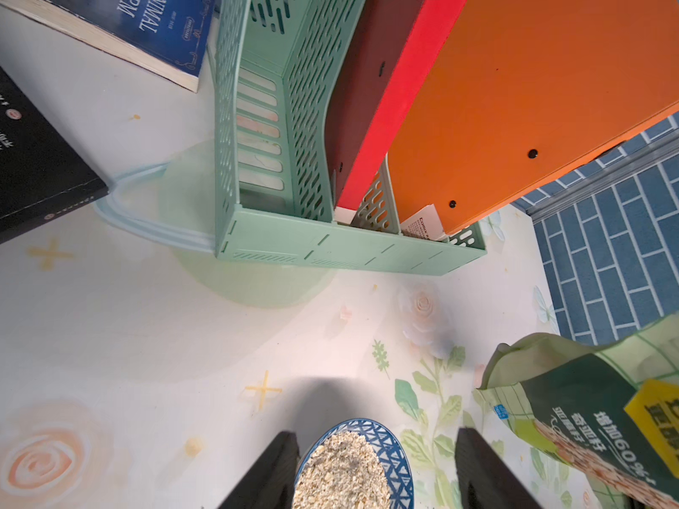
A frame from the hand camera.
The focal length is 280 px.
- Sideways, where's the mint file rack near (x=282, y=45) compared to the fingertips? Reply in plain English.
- With respect to the gripper tips, the lateral displacement of the mint file rack is 117 mm left.
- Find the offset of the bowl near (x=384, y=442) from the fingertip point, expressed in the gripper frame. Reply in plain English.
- The end effector reaches the bowl with its fingertips after moving 7 mm right, 169 mm down and 111 mm forward.
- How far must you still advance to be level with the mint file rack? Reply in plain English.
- Counting only the direction the gripper points, the mint file rack is ahead of the jaw tips by 371 mm.
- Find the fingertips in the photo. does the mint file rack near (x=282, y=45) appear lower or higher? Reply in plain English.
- In the photo, the mint file rack near (x=282, y=45) appears higher than the fingertips.
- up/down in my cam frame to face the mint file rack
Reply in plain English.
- For pointing at the mint file rack, the required shift in the wrist image is up.
